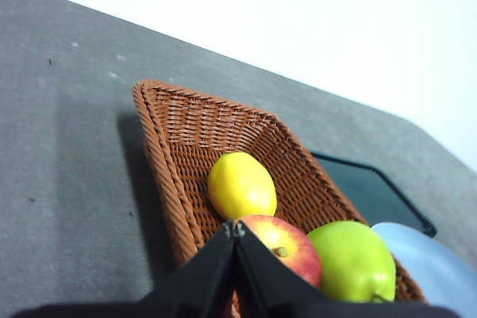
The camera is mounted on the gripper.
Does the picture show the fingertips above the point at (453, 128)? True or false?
False.

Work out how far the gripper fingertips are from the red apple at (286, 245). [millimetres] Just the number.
118

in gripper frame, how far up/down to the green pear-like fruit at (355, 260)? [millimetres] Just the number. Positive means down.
80

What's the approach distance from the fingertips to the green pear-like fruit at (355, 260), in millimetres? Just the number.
104

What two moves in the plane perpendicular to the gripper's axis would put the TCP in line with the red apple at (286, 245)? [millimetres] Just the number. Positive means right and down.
32, 63

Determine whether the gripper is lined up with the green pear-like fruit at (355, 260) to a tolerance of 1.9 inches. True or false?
False.

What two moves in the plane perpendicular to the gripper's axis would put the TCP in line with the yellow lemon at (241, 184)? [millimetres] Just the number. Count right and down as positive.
5, 54

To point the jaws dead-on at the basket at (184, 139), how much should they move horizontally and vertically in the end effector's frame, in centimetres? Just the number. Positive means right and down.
-5.6, 5.0

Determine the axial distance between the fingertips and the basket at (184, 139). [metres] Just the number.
0.282

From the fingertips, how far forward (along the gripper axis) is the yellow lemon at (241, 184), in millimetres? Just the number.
168

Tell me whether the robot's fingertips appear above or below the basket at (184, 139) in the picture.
Below.

